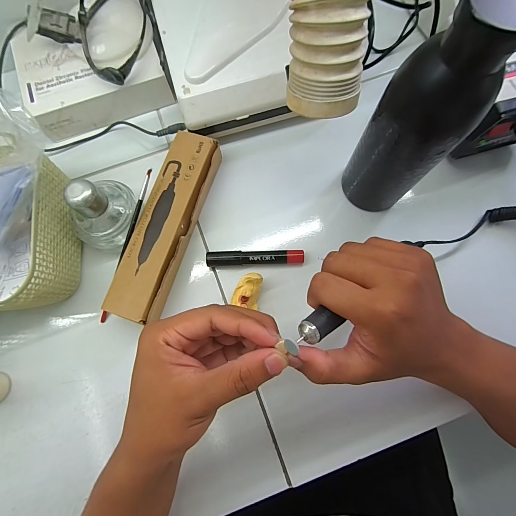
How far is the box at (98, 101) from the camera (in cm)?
36.6
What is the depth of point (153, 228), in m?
0.306
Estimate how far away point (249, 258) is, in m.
0.324
